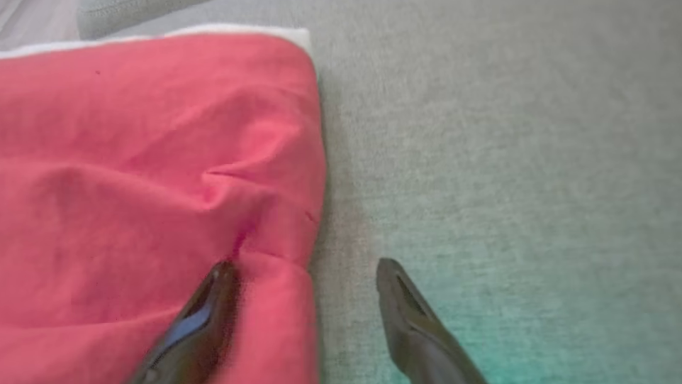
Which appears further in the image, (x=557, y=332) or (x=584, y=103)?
(x=584, y=103)

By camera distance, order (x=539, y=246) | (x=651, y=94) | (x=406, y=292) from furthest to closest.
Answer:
(x=651, y=94)
(x=539, y=246)
(x=406, y=292)

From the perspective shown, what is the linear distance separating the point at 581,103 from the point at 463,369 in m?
0.122

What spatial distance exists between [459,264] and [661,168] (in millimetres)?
75

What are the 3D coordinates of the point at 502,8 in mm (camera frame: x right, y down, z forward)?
(78, -89, 192)

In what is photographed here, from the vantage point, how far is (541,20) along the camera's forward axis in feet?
0.596

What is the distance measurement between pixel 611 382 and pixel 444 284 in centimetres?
4.8

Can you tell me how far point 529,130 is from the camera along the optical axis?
0.465 ft

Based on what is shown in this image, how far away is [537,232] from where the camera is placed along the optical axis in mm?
117

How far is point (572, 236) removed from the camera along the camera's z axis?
0.377 feet

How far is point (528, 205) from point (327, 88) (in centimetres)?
10.0

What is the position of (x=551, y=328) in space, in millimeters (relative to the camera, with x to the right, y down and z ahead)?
(59, 38, 100)

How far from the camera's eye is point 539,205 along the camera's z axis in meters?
0.123

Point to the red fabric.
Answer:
[60,194]

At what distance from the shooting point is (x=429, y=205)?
0.127m

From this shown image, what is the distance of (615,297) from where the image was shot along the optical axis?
4.04 inches

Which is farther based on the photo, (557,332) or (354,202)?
(354,202)

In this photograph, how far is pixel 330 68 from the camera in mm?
183
